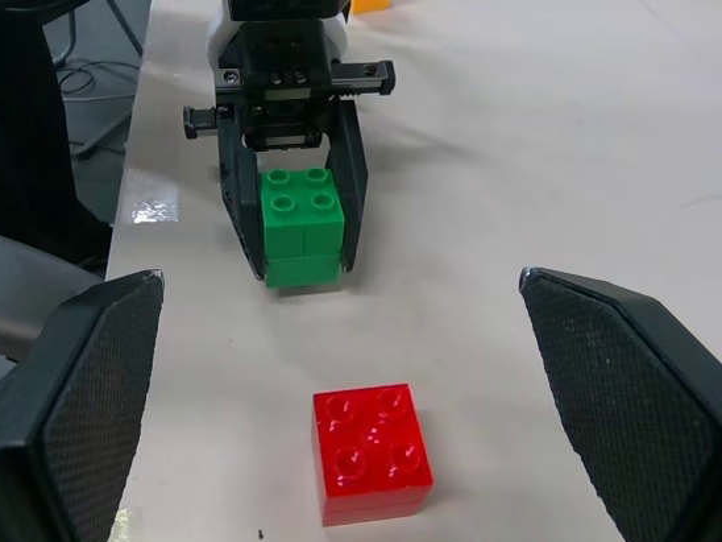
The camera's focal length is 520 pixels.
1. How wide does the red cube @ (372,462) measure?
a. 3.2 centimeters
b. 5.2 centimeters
a
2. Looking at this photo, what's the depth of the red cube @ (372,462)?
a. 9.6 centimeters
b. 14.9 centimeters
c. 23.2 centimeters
b
